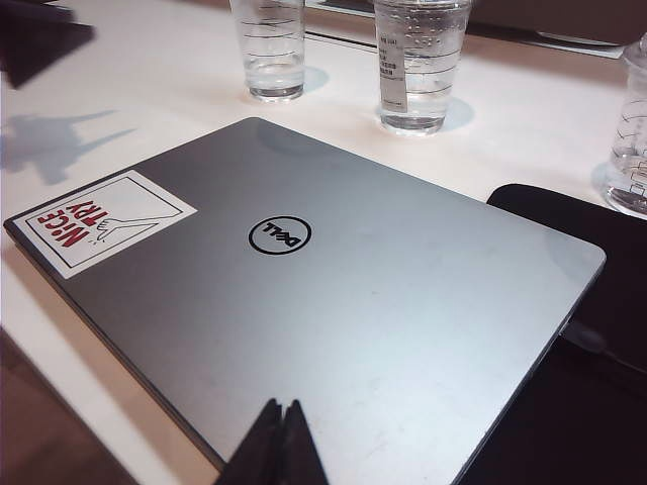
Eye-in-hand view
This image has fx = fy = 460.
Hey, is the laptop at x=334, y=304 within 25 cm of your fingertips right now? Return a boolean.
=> true
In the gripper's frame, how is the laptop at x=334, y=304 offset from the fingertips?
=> right 0.9 cm; down 7.2 cm; forward 12.6 cm
